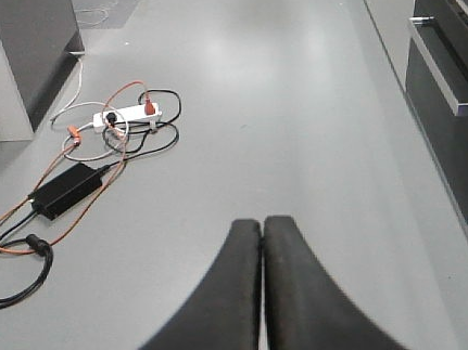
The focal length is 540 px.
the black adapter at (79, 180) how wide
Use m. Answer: 0.10 m
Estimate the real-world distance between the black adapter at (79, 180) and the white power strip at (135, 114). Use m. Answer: 0.37 m
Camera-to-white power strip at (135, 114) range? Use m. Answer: 1.79 m
